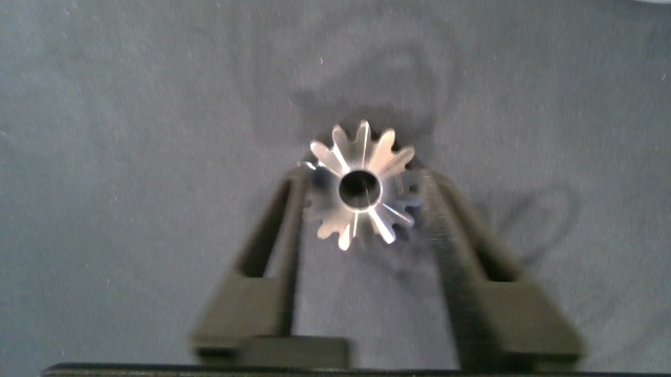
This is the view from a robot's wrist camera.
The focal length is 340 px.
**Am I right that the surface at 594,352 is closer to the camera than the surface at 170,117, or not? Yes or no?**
no

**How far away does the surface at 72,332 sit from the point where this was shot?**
7.4 inches

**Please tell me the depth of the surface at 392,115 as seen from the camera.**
6.1 inches

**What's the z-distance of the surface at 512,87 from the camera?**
5.9 inches

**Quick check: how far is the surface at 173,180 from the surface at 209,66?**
2.3 inches

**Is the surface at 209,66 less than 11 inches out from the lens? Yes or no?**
yes

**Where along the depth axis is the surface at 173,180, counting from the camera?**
6.5 inches

